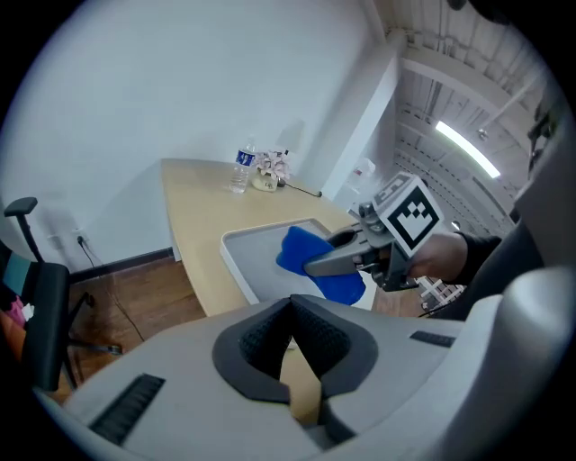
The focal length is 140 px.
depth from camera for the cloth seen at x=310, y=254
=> About 19.2 centimeters.
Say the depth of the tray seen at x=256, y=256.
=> That's 29.1 centimeters.
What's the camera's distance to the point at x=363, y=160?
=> Somewhere near 168.8 centimeters.
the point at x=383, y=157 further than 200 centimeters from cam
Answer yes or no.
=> Yes.
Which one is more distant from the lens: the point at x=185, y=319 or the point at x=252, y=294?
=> Farther: the point at x=185, y=319
